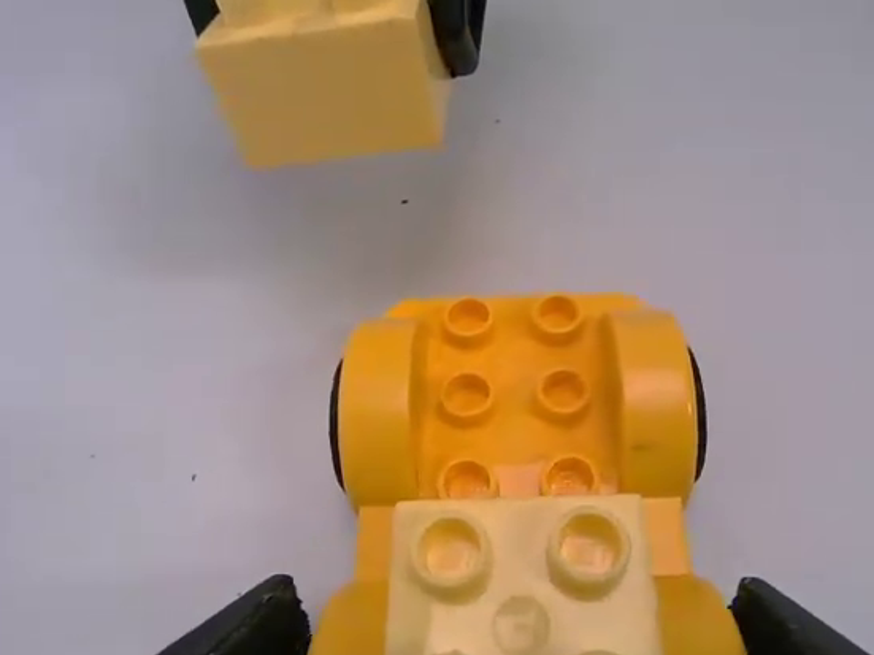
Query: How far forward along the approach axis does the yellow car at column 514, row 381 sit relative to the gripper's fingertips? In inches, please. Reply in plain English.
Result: Measured along the approach axis, the fingertips are short of the yellow car at column 514, row 381 by 1.0 in.
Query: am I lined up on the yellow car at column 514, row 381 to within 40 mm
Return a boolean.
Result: True
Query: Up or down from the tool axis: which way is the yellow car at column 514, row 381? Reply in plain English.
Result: To aim directly at the yellow car at column 514, row 381, the end effector must shift, in its own frame, up.
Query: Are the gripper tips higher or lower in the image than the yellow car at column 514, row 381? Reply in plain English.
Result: In the image, the gripper tips appear lower than the yellow car at column 514, row 381.
